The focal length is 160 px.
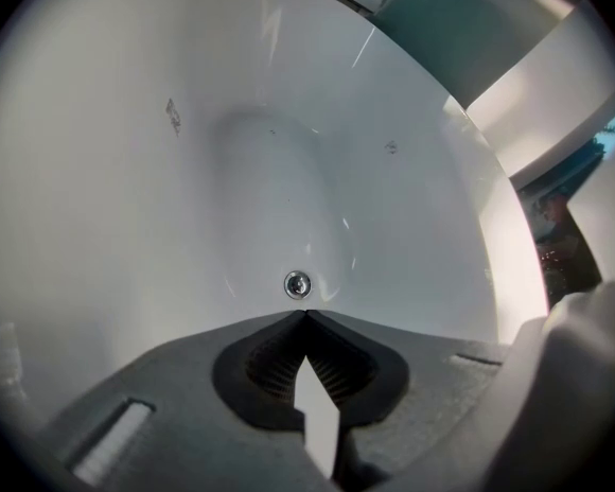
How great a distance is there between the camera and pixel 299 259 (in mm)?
401

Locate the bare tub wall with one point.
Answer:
(125, 178)

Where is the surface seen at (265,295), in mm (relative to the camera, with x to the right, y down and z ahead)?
(-94, 112, 349)

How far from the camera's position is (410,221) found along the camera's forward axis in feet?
1.123

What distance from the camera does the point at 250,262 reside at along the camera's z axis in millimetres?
357

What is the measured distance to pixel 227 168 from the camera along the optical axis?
1.304ft

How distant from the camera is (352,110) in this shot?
43.2 centimetres

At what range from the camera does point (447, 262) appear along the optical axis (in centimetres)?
27.0

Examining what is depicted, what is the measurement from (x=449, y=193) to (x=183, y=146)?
69.3cm

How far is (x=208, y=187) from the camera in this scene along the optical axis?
362mm

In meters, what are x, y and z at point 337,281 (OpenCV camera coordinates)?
(0.079, 0.094, 0.415)

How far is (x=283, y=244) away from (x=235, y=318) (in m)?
0.204

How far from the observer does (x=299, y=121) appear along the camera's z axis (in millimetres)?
536

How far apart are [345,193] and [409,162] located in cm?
20.6

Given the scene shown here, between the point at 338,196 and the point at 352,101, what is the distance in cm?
35.1

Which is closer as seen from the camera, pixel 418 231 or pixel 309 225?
pixel 418 231

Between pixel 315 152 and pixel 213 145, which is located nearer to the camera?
pixel 213 145
